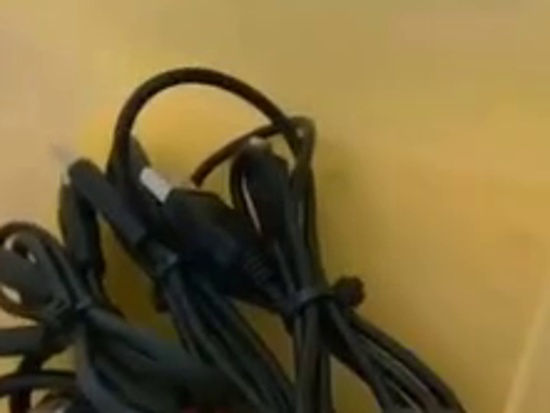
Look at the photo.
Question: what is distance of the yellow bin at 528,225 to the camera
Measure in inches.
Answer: 7.5

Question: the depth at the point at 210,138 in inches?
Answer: 9.5

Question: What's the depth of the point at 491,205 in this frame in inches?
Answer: 7.7

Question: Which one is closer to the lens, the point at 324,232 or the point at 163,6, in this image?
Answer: point at 324,232

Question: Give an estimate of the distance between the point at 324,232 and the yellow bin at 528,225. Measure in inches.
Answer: 2.1

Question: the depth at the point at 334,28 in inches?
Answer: 9.2

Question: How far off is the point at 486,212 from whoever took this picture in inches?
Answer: 7.7

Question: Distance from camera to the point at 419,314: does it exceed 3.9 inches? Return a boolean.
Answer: True

